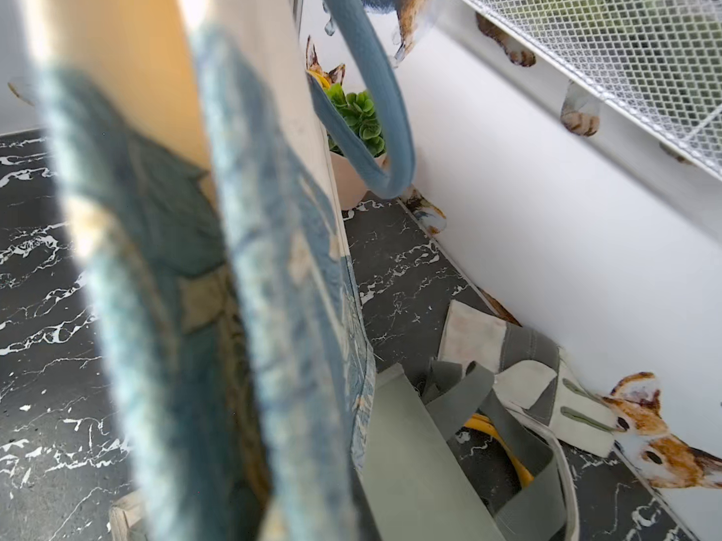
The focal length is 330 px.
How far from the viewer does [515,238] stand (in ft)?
1.756

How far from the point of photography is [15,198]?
44.1 centimetres

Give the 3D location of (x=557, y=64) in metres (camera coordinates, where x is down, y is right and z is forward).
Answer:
(-0.169, 0.171, 0.314)

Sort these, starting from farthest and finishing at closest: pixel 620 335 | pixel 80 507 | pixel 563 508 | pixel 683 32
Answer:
pixel 620 335, pixel 563 508, pixel 80 507, pixel 683 32

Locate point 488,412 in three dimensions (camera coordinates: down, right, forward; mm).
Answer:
(169, 159, 441)

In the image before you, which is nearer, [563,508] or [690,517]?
[563,508]

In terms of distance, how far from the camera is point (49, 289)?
389 mm

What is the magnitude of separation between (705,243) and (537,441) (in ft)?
0.860

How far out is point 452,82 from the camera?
0.530m

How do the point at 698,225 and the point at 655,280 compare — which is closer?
the point at 698,225

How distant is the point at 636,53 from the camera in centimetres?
28.3

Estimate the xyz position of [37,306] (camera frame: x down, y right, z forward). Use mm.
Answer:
(43, -409, 375)

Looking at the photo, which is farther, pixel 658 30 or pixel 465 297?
pixel 465 297

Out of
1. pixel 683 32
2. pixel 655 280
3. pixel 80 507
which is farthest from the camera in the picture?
pixel 655 280

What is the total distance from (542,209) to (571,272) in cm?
9.0

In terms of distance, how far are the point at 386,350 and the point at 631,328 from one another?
311mm

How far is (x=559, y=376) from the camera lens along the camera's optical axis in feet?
1.615

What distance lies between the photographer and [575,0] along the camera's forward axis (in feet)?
0.955

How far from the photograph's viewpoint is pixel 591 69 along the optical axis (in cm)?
30.3

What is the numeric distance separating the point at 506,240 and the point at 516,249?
2.0cm

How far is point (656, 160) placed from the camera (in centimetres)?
39.1

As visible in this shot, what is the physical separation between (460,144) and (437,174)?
64mm

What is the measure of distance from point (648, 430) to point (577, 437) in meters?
0.097
